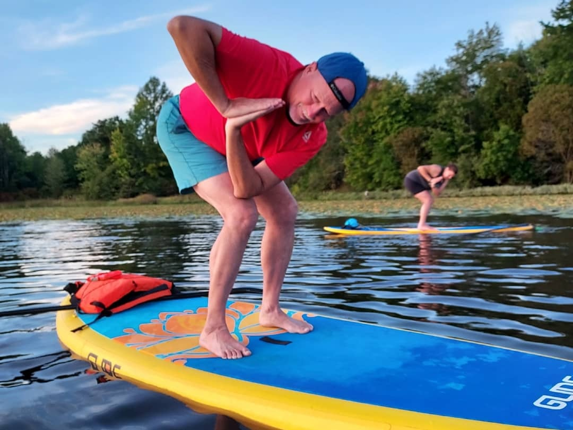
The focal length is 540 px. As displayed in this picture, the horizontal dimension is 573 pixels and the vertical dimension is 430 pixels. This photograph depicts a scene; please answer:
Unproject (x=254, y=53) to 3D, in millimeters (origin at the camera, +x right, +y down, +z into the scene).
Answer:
(-153, -765, 2553)

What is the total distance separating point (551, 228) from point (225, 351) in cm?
858

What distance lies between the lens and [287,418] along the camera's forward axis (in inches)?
80.7

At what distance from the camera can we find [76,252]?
8.89 meters

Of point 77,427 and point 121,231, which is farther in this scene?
point 121,231

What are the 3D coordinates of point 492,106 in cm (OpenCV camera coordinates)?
(1481, -778, 3869)

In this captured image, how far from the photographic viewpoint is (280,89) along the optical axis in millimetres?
2652

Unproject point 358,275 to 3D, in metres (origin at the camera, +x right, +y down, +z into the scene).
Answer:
(0.76, 0.64, 5.67)

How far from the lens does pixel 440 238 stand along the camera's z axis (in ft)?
28.8

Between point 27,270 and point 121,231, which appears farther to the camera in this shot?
point 121,231

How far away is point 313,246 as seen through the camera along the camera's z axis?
8.62m

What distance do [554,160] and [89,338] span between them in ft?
122

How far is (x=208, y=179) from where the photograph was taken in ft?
9.69

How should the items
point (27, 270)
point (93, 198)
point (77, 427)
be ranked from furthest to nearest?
1. point (93, 198)
2. point (27, 270)
3. point (77, 427)

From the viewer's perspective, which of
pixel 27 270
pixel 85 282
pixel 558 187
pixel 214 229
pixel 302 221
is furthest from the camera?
pixel 558 187

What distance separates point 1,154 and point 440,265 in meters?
57.9

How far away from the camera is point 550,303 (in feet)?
13.2

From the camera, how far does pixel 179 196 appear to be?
143ft

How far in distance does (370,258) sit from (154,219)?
41.2 feet

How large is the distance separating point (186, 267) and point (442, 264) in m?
3.08

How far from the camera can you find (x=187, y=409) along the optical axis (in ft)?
7.64

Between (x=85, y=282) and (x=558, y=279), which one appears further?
(x=558, y=279)

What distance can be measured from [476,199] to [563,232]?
1504 cm
